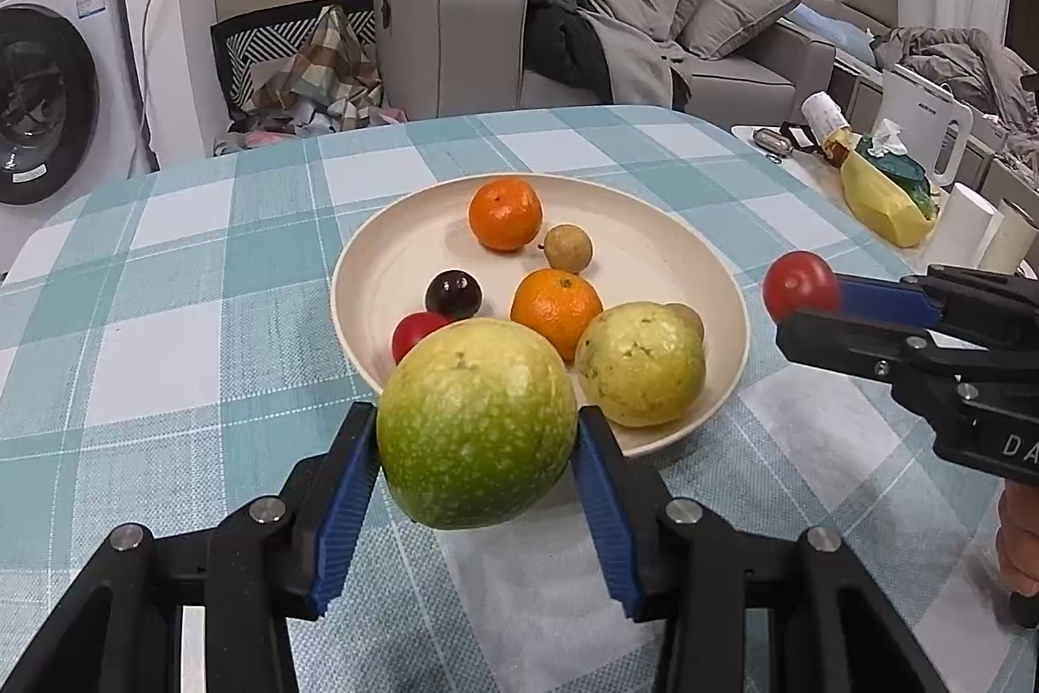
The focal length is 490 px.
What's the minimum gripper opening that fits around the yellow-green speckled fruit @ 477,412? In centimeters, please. About 4.4 cm, judging by the image.
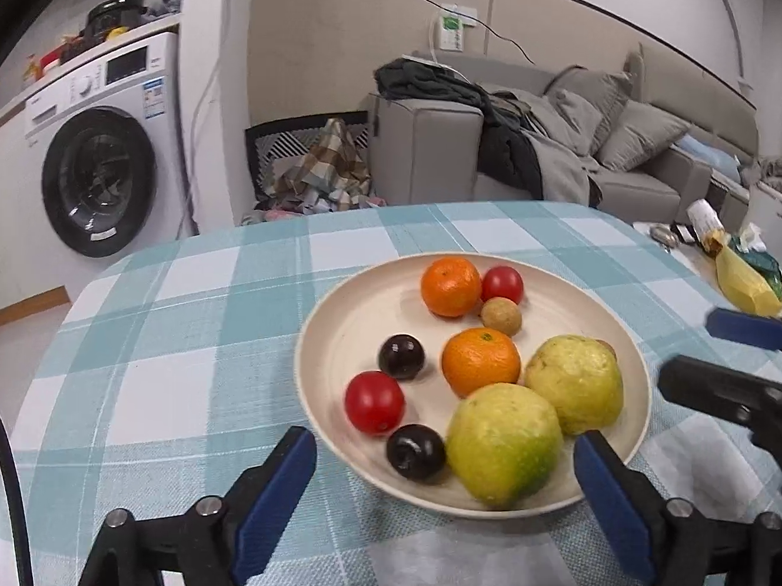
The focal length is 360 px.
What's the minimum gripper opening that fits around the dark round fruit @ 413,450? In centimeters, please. About 2.3 cm, judging by the image.
